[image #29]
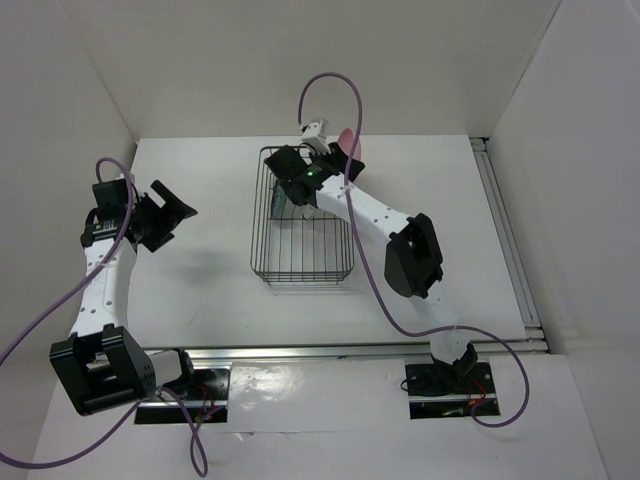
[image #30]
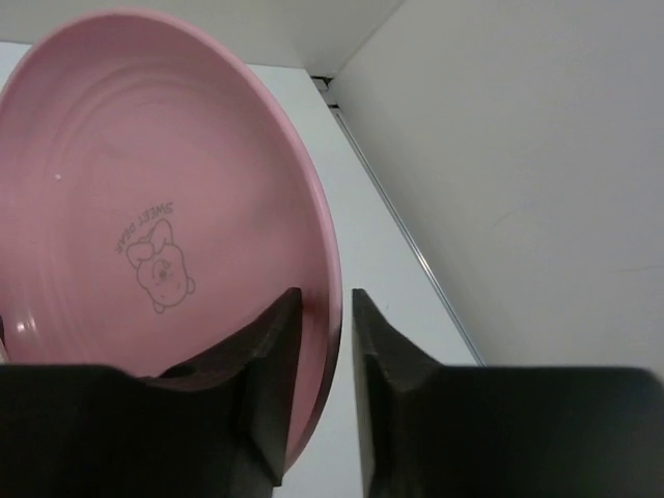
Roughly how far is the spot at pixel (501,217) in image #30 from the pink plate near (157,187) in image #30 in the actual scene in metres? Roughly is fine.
about 0.52 meters
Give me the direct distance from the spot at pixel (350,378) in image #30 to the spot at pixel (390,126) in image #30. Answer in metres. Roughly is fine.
about 0.41 meters
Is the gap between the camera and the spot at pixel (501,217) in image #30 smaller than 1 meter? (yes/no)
yes
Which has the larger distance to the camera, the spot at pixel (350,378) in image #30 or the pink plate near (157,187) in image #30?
the spot at pixel (350,378) in image #30
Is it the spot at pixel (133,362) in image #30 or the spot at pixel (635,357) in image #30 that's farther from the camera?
the spot at pixel (635,357) in image #30
